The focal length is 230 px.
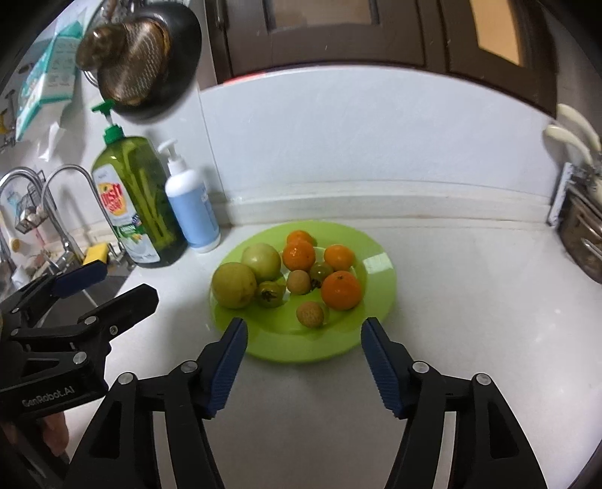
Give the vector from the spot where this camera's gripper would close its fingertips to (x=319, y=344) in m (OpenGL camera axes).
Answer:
(0.013, -0.042, -0.075)

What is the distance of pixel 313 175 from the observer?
35.6 centimetres

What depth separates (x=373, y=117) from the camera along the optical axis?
283mm

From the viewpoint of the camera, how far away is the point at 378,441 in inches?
5.44

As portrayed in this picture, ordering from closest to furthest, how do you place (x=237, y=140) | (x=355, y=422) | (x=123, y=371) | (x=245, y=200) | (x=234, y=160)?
1. (x=355, y=422)
2. (x=123, y=371)
3. (x=237, y=140)
4. (x=234, y=160)
5. (x=245, y=200)

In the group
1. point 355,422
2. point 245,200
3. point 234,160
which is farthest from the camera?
point 245,200

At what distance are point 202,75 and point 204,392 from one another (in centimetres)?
40.9

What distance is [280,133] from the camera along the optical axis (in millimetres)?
311

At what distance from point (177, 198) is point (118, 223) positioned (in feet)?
0.386

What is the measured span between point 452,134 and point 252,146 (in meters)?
0.322

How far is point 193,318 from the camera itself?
26.0cm

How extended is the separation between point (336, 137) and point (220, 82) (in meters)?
0.236

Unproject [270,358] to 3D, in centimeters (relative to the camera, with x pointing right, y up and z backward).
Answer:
(-3.0, -8.9, -19.3)

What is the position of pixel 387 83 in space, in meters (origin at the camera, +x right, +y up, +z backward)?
(0.117, 0.247, -0.243)

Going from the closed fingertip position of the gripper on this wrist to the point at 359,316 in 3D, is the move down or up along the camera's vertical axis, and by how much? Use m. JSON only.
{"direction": "down", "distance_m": 0.021}

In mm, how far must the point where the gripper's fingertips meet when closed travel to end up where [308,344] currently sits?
88

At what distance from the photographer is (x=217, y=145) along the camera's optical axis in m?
0.326

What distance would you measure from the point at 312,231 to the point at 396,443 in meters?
0.286

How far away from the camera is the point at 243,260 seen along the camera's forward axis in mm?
273

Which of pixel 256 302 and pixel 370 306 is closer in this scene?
pixel 370 306

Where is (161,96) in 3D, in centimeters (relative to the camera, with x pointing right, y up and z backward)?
(-22.1, 25.0, -24.0)

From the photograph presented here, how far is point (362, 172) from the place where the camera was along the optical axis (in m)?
0.343

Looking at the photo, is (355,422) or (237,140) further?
(237,140)

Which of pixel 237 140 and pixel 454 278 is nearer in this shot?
pixel 454 278

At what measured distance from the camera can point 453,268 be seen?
26.9 centimetres

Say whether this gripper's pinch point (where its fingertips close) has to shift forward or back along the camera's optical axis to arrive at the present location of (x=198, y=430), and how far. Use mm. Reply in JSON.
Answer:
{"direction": "back", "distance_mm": 84}

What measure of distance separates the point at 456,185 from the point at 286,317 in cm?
35.7
